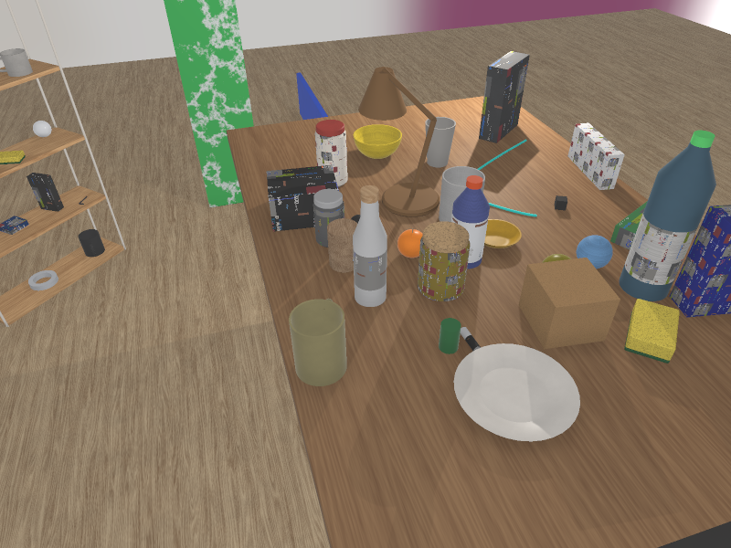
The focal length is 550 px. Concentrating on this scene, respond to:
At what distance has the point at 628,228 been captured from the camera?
1.128 metres

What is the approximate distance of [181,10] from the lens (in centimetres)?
233.9

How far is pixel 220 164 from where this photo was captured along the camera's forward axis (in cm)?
281.0

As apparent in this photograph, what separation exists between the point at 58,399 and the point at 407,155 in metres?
1.507

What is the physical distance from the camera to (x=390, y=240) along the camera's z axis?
1178mm

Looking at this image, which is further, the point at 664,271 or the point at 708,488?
the point at 664,271

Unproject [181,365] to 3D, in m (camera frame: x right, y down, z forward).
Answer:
(-0.696, 0.347, 2.069)

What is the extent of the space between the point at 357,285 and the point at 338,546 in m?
0.450

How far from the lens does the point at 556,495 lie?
2.370 ft

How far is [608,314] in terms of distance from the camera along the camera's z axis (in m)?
0.898

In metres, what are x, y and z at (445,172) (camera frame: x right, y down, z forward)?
(0.174, -0.222, 1.192)

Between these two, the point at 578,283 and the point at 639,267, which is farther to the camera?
the point at 639,267

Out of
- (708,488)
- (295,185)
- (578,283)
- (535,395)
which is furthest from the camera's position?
(295,185)

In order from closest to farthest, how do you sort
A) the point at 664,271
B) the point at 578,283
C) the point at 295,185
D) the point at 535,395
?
the point at 535,395 < the point at 578,283 < the point at 664,271 < the point at 295,185

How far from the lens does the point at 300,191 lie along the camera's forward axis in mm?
1173

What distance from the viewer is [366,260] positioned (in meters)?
0.946

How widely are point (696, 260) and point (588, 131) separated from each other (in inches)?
21.66

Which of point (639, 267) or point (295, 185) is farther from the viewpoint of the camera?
point (295, 185)

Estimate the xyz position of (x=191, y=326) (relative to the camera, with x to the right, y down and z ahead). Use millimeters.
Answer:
(-711, 214, 2233)

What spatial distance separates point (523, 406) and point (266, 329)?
1.528 meters

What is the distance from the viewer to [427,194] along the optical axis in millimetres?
1289

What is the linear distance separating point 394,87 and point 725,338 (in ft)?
2.625

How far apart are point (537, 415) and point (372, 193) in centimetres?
42.6
